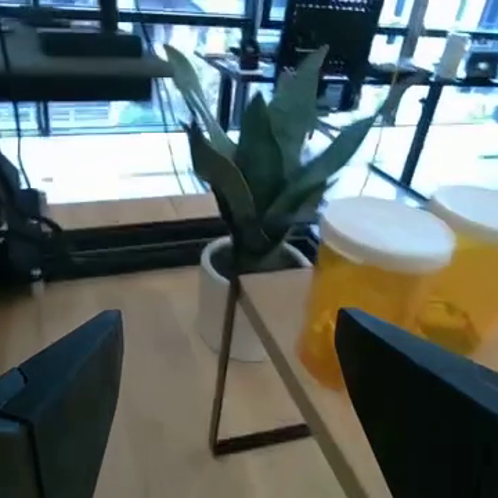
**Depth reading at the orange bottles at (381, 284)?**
Around 15.4 centimetres.

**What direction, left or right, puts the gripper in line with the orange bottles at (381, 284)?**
Right.

